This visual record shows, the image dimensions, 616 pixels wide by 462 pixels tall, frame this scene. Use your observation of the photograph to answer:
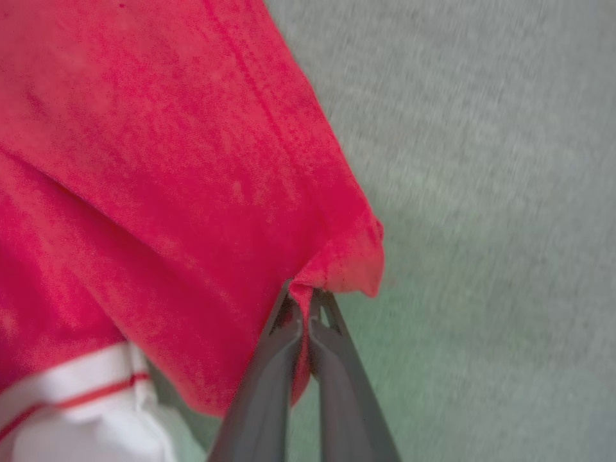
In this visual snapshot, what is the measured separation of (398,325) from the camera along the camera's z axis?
12.9 centimetres

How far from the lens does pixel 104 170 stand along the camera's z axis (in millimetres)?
105

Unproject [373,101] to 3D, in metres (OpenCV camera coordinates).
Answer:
(0.026, -0.051, 0.125)

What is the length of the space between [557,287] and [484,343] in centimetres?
4.2

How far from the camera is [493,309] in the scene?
0.443 ft

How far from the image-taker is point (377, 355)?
128mm

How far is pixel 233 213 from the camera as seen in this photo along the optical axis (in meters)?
0.114

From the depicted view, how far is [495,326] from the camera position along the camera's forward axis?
13.6cm

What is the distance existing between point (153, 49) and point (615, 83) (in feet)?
0.659

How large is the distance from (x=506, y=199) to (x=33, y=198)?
0.179m

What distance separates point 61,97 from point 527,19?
189 mm

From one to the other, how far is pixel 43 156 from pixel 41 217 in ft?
0.068

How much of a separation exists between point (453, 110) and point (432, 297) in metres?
0.077

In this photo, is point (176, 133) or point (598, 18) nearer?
point (176, 133)

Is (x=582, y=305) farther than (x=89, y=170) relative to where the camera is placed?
Yes

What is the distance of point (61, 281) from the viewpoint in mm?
107

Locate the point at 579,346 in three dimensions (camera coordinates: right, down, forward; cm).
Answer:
(12.3, 5.3, 14.3)

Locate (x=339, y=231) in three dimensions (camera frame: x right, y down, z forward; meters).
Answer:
(0.011, 0.000, 0.114)

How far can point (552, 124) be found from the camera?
138mm

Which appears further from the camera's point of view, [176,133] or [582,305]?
[582,305]

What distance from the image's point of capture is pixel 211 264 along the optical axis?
112 millimetres
